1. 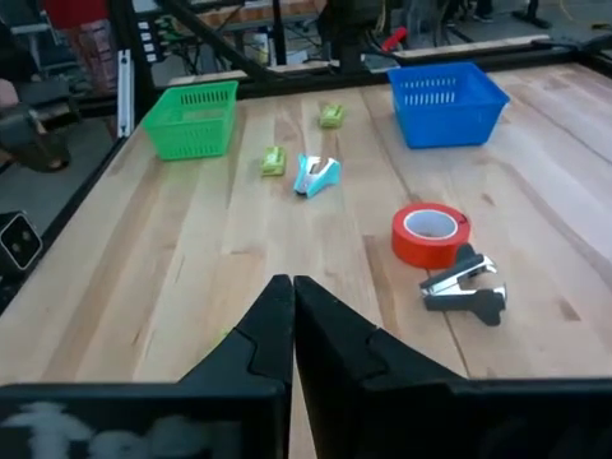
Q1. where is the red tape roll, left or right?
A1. right

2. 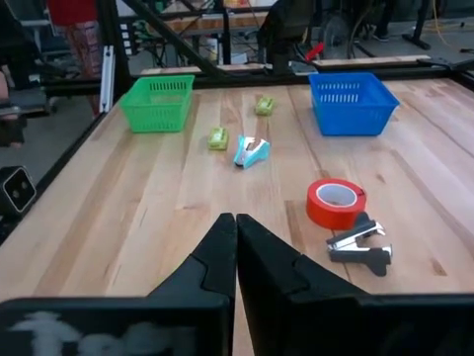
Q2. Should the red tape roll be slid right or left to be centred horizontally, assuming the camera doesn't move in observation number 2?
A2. left

